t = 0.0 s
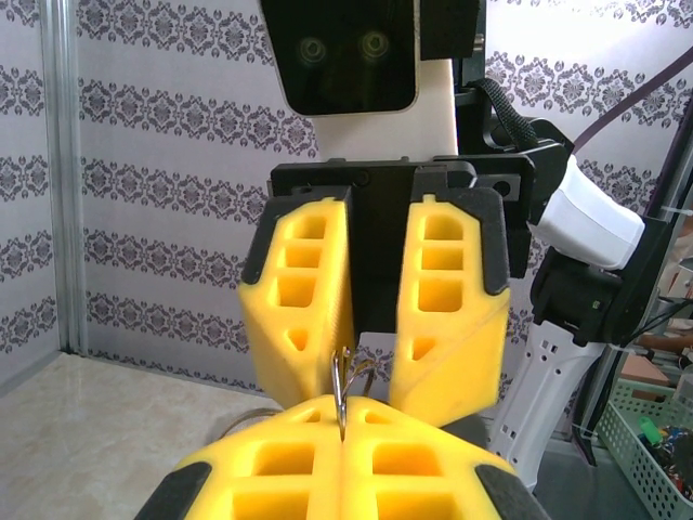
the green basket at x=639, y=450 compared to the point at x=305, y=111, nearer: The point at x=305, y=111.
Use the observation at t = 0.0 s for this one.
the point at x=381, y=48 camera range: 12.5 cm.
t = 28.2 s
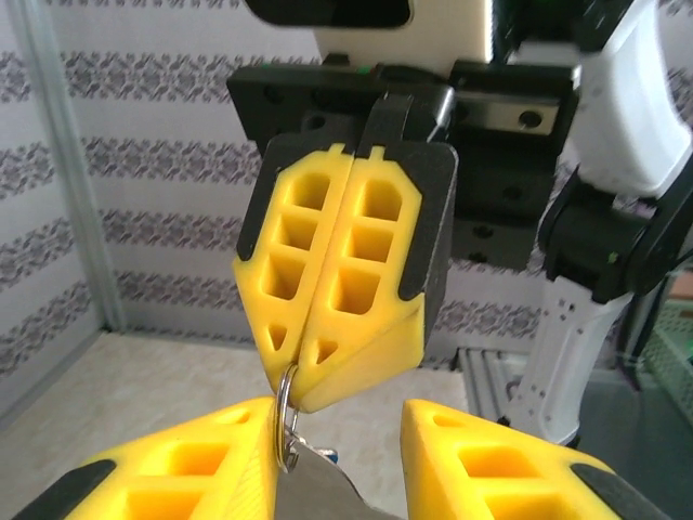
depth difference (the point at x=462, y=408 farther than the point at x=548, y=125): 57.5 cm.
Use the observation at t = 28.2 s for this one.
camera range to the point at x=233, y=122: 69.6 cm.
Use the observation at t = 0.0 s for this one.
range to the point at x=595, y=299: 40.2 cm.
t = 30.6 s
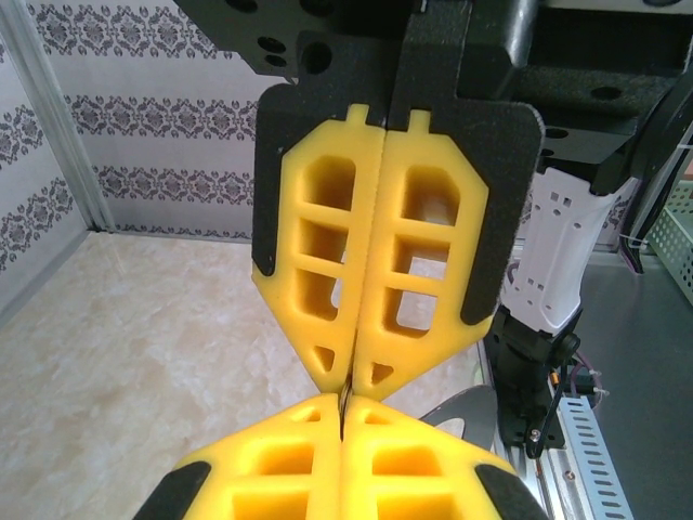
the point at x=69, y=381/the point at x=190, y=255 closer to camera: The point at x=69, y=381.
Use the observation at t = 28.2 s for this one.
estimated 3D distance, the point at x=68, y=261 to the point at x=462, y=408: 76.2 cm.
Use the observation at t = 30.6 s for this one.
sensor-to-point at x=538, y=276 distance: 40.4 cm.
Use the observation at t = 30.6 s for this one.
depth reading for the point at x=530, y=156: 7.1 cm.
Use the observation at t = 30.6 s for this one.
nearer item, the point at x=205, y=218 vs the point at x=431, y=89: The point at x=431, y=89.
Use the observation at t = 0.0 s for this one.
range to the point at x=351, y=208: 14.7 cm.
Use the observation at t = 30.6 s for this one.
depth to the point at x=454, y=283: 8.1 cm.
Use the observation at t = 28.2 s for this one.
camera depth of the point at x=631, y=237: 33.9 cm.
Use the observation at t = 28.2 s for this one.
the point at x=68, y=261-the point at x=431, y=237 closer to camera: The point at x=431, y=237.
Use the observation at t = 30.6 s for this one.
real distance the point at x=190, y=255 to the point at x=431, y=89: 75.2 cm.
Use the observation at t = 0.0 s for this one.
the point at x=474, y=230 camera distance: 11.6 cm.
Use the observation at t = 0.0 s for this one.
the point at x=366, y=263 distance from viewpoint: 16.3 cm.
